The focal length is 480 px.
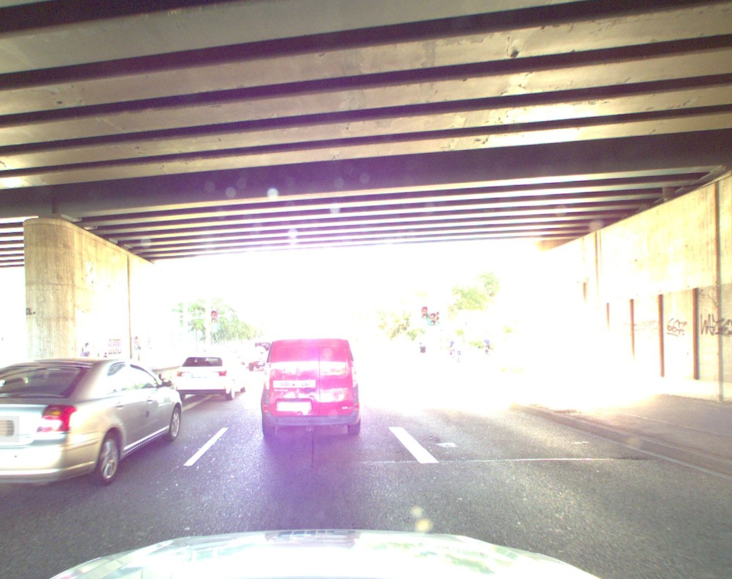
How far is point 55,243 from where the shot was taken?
11.6 metres

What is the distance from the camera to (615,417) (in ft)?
29.8

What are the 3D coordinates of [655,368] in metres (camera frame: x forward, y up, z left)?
(12.91, -2.03, -7.10)

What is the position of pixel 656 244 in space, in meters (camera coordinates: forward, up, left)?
(13.04, 1.00, -6.99)

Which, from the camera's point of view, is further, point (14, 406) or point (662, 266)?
point (662, 266)

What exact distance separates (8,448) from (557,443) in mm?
7354

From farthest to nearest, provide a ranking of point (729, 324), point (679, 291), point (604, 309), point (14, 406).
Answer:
point (604, 309)
point (679, 291)
point (729, 324)
point (14, 406)

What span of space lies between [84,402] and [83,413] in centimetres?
17

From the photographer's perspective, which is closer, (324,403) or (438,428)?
(324,403)

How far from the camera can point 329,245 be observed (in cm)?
1827

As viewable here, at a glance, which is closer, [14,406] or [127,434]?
[14,406]

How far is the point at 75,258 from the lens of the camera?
12260mm

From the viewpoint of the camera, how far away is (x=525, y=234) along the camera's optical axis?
1824 cm

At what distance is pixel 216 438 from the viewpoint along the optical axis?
25.5 ft

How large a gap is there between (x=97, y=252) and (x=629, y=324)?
49.5 ft

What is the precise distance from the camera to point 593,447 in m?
7.37

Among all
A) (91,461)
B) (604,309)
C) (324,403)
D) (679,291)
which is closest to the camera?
(91,461)

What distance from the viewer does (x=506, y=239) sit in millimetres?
18908

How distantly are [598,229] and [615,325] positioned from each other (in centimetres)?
292

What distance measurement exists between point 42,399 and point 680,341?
42.5 ft

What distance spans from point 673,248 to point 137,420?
40.4ft

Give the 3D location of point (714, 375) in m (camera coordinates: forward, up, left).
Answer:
(11.11, -1.90, -7.29)

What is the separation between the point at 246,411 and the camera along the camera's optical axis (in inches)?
442
